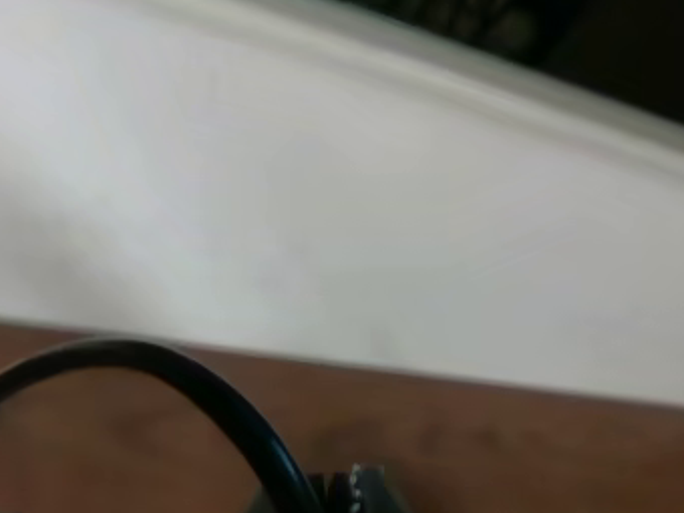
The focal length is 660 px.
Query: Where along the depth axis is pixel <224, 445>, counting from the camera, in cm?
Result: 63.2 centimeters
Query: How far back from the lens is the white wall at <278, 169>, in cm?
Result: 53.8 centimeters
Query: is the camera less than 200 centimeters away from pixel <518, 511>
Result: yep
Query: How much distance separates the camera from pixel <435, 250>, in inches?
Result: 25.3 inches
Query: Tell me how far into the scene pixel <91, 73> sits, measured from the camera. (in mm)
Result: 449 millimeters
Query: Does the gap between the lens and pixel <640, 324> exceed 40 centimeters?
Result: yep
